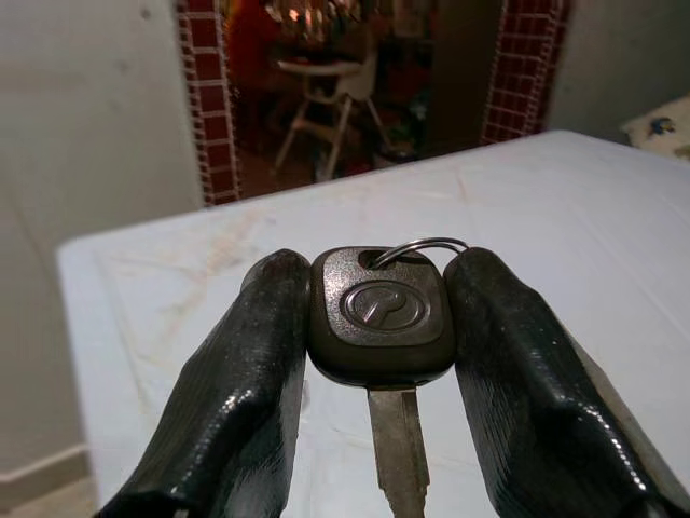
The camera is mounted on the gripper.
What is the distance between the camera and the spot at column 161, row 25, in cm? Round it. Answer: 70
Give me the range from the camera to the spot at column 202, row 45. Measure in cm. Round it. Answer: 71
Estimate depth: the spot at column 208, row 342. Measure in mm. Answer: 70
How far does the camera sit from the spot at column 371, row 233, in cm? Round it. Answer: 42
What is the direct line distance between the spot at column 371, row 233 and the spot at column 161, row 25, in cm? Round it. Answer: 54
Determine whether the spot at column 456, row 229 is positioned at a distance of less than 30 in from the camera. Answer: Yes.
